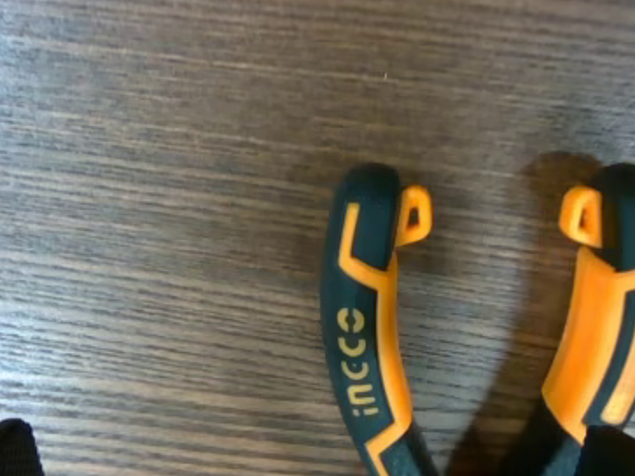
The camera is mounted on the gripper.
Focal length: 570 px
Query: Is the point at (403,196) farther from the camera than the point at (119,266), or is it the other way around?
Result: The point at (119,266).
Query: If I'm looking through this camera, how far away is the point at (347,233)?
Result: 0.106 m.
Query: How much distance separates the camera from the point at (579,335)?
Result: 0.117 m.
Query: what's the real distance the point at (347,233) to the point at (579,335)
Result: 0.054 m.
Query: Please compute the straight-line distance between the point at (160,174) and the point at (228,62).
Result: 0.028 m.
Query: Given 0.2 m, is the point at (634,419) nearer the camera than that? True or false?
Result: True.
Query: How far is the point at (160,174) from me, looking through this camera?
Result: 0.125 m.
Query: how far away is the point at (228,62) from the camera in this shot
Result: 0.118 m.
